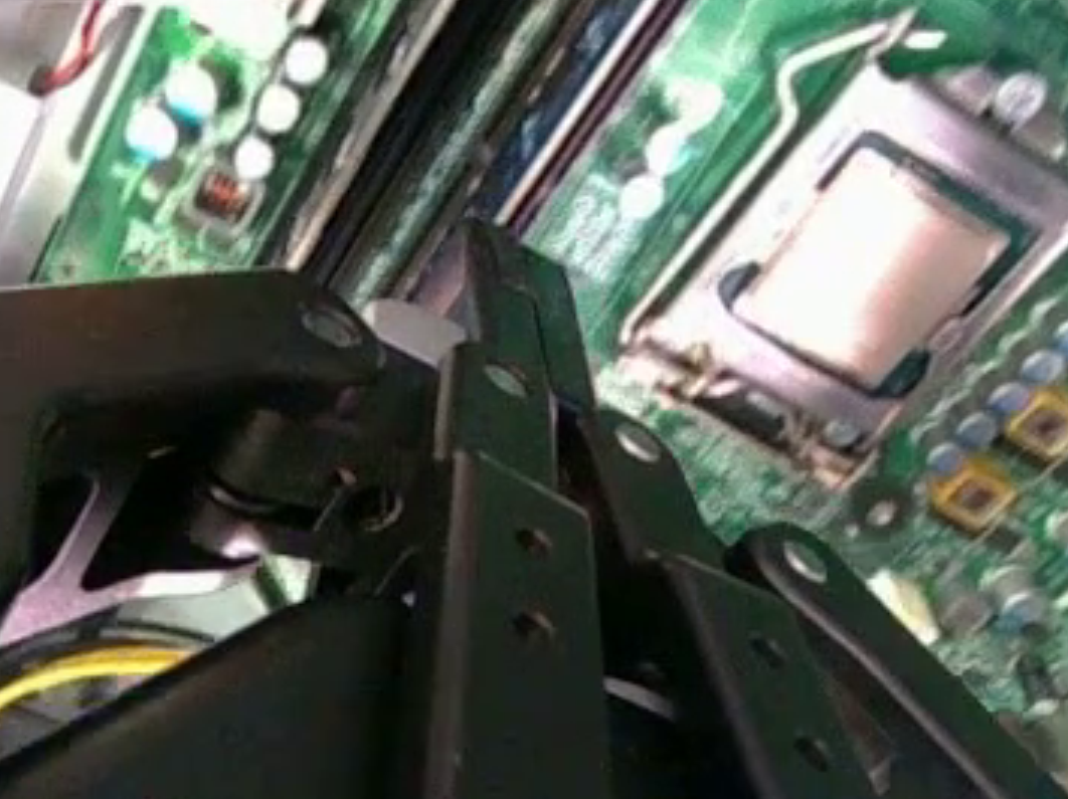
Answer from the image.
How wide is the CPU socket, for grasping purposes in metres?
0.063
